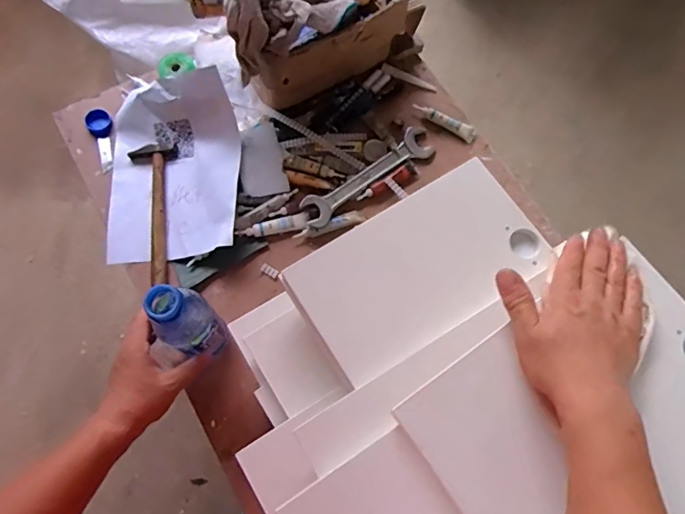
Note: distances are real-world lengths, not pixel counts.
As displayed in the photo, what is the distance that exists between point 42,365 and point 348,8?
4.356 feet

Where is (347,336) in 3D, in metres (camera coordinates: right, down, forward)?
(0.005, 0.087, 0.554)

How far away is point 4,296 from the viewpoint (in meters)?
1.523

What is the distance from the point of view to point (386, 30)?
75.7cm

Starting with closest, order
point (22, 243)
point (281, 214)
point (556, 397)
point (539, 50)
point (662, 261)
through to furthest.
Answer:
point (556, 397)
point (281, 214)
point (22, 243)
point (662, 261)
point (539, 50)

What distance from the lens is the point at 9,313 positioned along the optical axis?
4.987 feet

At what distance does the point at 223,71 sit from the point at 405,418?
0.662m

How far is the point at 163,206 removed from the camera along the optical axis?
76.4 centimetres

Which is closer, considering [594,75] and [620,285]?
[620,285]

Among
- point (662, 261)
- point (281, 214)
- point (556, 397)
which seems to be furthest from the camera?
point (662, 261)

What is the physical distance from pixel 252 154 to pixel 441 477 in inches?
21.18

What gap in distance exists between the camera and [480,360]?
17.80 inches

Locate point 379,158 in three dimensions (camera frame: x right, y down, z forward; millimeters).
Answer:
(58, -157, 803)

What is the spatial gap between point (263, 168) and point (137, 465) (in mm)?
1023

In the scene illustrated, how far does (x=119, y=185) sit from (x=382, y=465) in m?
0.590

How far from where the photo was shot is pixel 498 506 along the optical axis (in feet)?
1.384

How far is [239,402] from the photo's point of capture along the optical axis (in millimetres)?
685

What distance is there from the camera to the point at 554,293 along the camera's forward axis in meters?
0.461

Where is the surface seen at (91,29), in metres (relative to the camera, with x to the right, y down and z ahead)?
(-0.444, -0.402, 0.891)

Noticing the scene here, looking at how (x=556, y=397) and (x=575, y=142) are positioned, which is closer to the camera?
(x=556, y=397)

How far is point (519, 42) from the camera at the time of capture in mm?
1893

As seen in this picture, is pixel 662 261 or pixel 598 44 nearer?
pixel 662 261

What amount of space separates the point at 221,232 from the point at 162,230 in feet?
0.343
